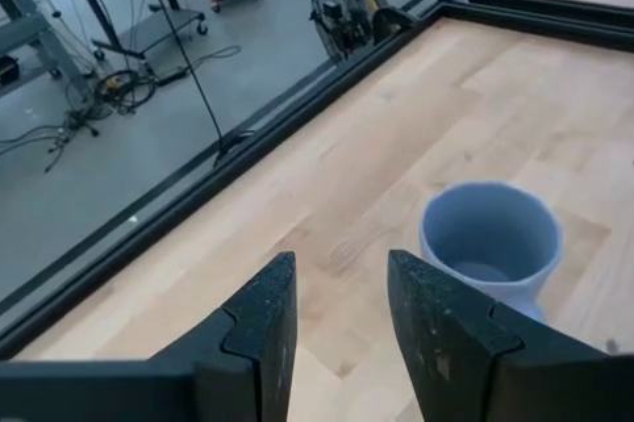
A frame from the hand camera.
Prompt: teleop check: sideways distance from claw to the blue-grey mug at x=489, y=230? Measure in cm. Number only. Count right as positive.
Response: 13.3

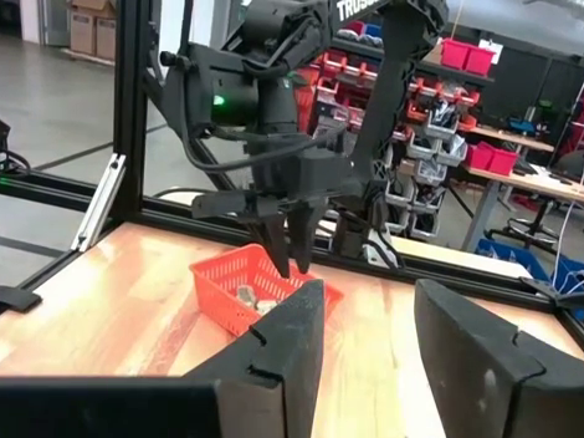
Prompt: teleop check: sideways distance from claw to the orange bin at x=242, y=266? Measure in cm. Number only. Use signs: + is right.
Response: -12.3

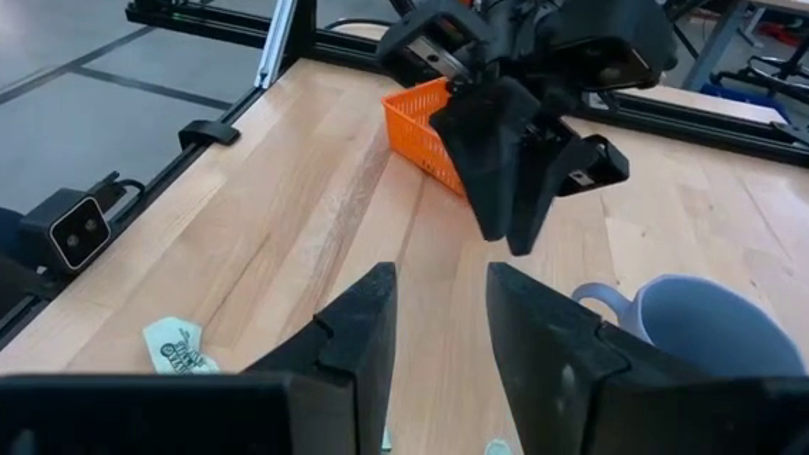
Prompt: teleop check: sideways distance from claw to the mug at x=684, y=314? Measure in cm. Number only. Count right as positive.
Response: 16.8

